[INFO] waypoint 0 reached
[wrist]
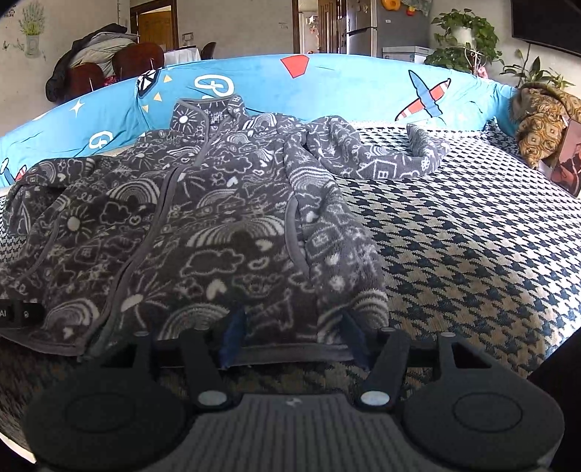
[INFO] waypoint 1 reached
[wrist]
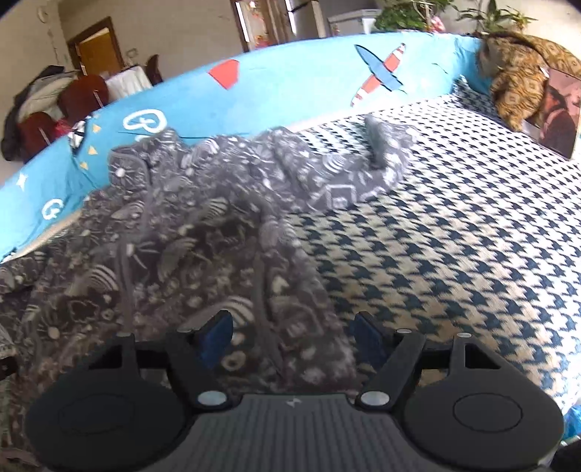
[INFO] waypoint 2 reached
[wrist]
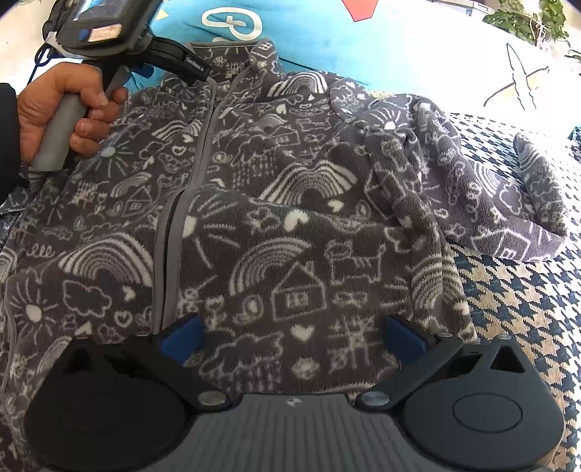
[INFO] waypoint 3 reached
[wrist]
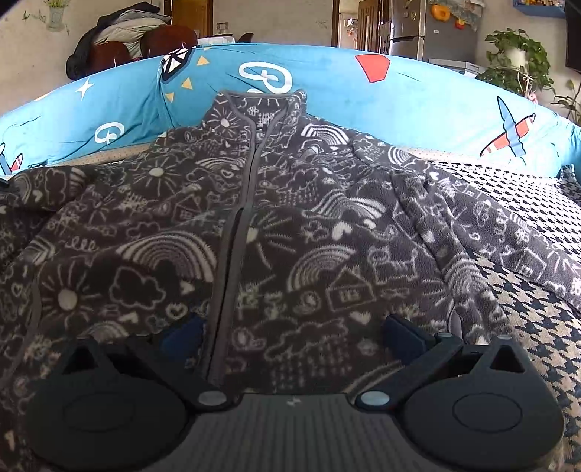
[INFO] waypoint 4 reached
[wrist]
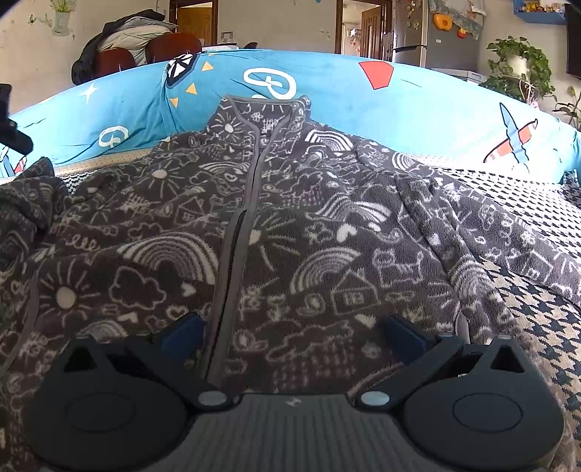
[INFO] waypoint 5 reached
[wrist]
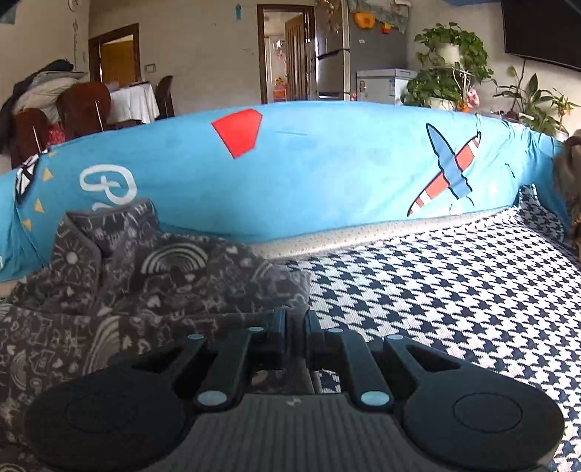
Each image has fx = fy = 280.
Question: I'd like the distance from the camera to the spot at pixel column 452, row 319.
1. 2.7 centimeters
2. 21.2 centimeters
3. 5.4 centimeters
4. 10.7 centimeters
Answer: 2

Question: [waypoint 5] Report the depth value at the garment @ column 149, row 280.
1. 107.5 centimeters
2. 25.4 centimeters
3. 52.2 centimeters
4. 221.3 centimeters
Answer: 2

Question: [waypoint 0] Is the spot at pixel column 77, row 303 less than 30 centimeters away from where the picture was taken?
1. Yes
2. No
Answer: 1

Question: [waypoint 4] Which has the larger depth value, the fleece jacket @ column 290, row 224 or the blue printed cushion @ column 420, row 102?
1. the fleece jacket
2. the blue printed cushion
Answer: 2

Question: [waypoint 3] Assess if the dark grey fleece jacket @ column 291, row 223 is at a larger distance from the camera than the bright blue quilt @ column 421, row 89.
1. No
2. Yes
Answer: 1

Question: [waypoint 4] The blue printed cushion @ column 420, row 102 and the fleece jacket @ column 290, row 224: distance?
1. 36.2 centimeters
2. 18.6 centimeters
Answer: 1

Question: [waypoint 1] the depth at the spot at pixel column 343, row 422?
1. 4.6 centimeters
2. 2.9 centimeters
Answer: 1

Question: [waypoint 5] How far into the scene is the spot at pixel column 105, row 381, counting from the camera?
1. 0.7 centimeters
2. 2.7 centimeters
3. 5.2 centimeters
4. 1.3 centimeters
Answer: 3

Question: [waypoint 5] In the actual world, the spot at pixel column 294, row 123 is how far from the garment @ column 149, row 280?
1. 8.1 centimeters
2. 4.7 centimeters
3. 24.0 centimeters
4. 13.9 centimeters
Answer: 3

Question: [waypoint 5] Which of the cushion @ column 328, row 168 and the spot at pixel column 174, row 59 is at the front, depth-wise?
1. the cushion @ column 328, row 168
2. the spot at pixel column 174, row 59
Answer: 1

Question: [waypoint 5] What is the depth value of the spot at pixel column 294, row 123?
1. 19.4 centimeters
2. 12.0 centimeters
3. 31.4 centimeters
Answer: 3

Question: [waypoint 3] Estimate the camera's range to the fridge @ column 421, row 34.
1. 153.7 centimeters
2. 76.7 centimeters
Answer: 1

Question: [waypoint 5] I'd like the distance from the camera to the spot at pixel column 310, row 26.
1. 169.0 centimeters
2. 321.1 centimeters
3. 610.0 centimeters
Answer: 2

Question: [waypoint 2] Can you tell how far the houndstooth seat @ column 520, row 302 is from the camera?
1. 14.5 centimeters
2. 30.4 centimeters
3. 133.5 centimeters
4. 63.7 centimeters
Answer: 1

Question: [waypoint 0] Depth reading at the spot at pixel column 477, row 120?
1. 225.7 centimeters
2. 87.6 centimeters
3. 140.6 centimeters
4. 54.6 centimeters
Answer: 4

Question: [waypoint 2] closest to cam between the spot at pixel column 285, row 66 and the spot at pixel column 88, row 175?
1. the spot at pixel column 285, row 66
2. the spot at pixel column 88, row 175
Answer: 2

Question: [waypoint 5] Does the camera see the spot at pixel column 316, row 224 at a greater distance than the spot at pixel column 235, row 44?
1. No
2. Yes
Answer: 1

